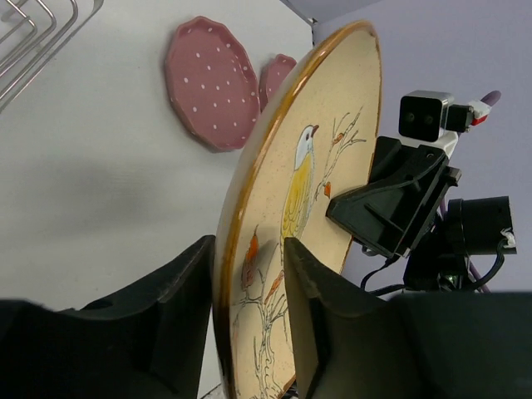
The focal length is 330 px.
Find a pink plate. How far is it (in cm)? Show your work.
Pixel: (211, 78)
Endpoints: (185, 23), (238, 148)
Span in the image = sqrt((238 - 185)**2 + (148 - 23)**2) = 136 px
Real span ~ 19.0 cm
Distance = focal length * real span / span in the image = 330 * 19.0 / 136 = 46.1 cm
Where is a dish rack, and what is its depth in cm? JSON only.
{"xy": [37, 28], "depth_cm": 30.8}
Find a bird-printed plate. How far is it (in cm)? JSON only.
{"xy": [307, 153], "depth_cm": 15.9}
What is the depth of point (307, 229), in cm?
19.4
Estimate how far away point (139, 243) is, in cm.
38.7
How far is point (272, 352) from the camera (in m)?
0.160
